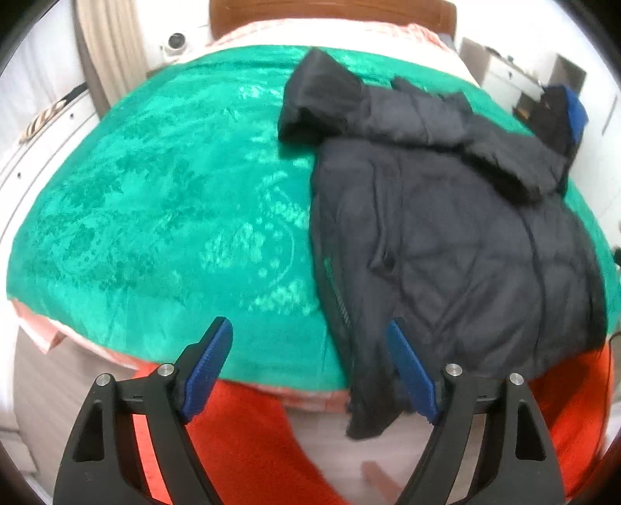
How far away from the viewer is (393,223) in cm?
22.9

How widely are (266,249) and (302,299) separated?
6.7 centimetres

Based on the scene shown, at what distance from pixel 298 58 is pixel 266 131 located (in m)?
0.55

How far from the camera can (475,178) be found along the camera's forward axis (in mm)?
257

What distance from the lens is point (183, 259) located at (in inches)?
9.53

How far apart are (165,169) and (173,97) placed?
373 mm

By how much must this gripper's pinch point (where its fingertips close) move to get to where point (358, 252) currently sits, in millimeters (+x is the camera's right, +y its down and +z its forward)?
(43, -39, 69)

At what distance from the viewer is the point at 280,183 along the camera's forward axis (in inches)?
11.68

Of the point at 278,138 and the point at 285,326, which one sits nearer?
the point at 285,326

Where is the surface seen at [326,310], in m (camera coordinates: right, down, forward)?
(0.016, 0.047, 0.207)

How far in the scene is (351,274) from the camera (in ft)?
0.63

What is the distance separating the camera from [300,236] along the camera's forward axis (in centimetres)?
25.7

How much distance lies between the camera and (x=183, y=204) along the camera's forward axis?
281mm

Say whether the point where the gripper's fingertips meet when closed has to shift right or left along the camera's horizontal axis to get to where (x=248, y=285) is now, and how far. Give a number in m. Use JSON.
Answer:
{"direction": "left", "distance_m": 0.059}

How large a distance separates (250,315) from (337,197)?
0.15 meters

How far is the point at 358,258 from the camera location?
197mm

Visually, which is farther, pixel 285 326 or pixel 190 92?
pixel 190 92

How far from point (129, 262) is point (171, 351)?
0.429 feet

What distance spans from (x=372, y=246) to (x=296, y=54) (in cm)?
87.6

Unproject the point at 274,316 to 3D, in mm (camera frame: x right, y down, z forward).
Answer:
(-32, 55, 217)

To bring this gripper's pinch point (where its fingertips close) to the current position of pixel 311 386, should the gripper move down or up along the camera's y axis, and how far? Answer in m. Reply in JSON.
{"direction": "down", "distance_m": 0.079}

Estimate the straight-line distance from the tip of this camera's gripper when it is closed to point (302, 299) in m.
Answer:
0.09

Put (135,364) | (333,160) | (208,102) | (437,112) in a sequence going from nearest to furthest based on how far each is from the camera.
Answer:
(135,364)
(333,160)
(437,112)
(208,102)

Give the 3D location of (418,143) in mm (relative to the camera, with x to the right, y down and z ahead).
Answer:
(172, -179, 313)

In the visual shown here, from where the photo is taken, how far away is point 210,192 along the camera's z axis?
291 mm

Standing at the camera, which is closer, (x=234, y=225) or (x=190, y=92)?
(x=234, y=225)

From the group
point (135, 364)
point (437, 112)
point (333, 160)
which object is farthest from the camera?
point (437, 112)
